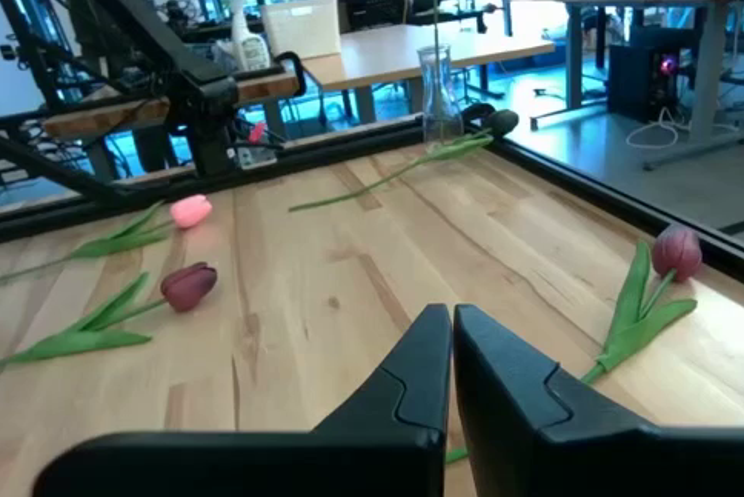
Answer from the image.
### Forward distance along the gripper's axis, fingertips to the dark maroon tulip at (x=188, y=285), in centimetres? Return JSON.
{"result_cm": 28.7}

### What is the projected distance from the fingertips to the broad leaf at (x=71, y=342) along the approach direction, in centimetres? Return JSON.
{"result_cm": 25.0}

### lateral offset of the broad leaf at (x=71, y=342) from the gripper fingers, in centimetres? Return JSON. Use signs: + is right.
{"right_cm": -28.6}

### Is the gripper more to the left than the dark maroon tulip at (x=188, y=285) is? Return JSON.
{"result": false}

